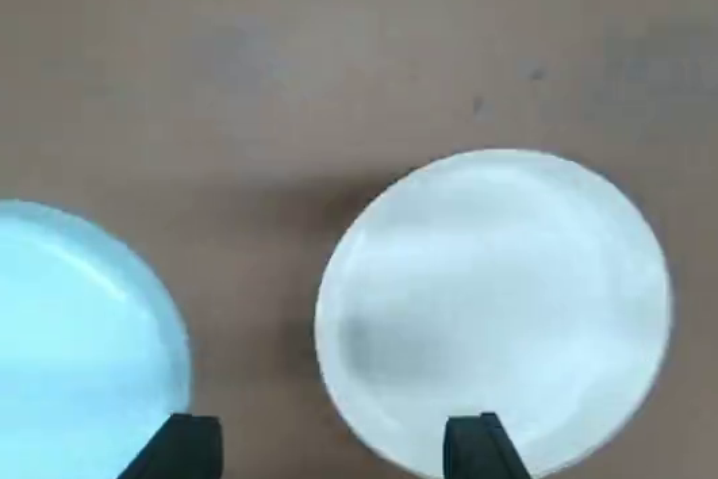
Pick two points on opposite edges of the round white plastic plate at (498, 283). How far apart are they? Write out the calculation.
Real span ≈ 18.9 cm
Edges: (315, 319), (669, 309)
Apparent span = √((669 − 315)² + (319 − 309)²) = 354 px
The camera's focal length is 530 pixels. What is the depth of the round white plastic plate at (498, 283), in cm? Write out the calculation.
Distance from the camera = focal length × real span / apparent span = 530 × 18.9 / 354 = 28.3 cm
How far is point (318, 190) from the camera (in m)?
0.273
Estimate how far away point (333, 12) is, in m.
0.253
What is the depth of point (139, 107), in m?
0.262
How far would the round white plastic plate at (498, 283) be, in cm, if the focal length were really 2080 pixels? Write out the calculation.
Distance from the camera = focal length × real span / apparent span = 2080 × 18.9 / 354 = 111.1 cm
